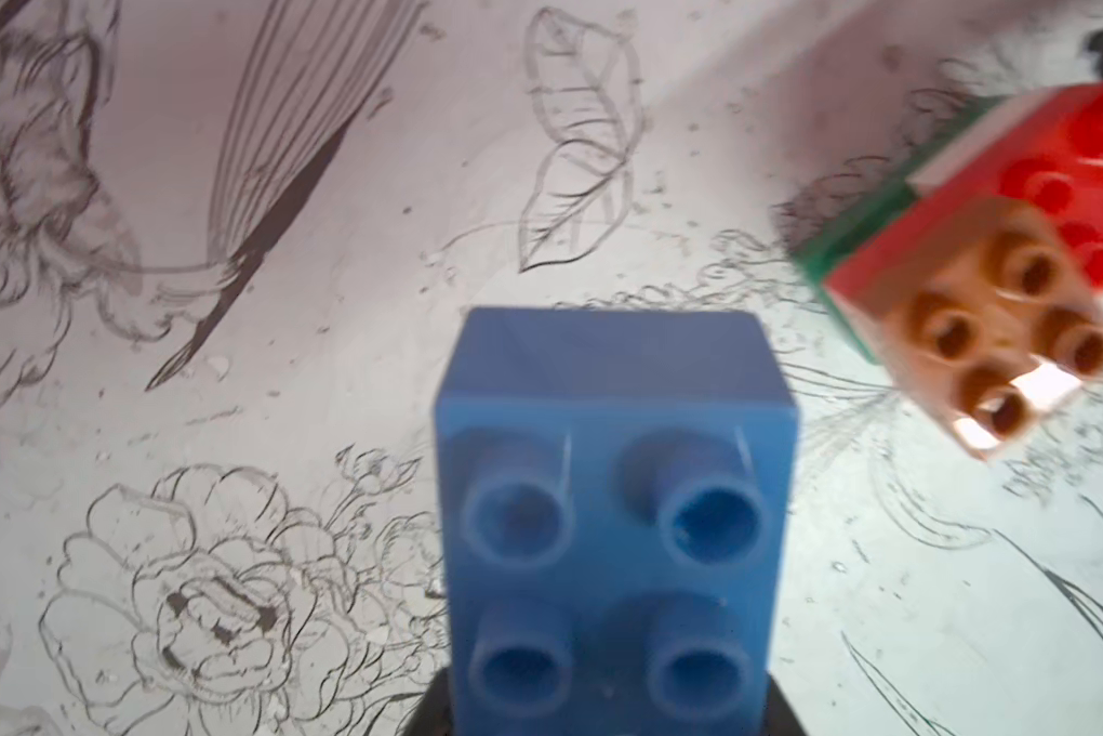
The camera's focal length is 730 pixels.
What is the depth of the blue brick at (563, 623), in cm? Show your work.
Physical size: about 3.0 cm
Endpoints: (448, 623), (771, 625)
Size in the image = sqrt((771 - 448)^2 + (625 - 623)^2) = 323 px
Distance from the camera = focal length * physical size / size in the image = 730 * 3.0 / 323 = 6.8 cm
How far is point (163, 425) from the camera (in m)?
0.219
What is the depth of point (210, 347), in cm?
21.4
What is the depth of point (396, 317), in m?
0.210
